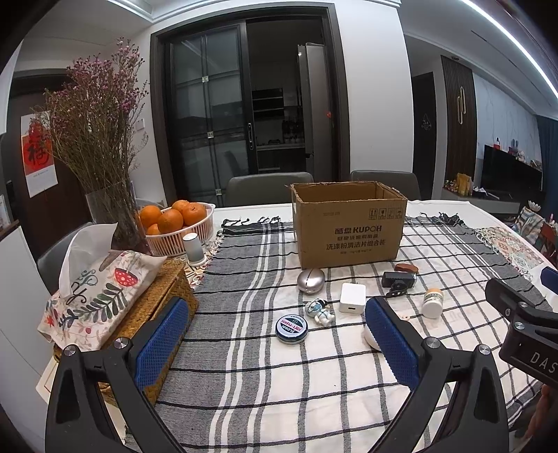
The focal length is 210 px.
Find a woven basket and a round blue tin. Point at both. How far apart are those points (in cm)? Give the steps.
Woven basket: at (163, 296), depth ≈ 26.8 cm
Round blue tin: at (291, 329), depth ≈ 29.5 cm
Gap across the image ≈ 19.0 cm
Depth gap = 29.5 - 26.8 = 2.7 cm
Distance = sqrt(gap across the image^2 + depth gap^2) = sqrt(19.0^2 + 2.7^2) = 19.2 cm
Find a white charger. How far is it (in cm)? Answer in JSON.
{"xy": [352, 297], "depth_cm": 33.5}
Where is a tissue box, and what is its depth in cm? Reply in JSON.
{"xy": [104, 296], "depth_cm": 20.0}
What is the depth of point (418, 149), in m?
2.772
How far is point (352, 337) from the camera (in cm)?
28.7
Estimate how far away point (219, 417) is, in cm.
18.7
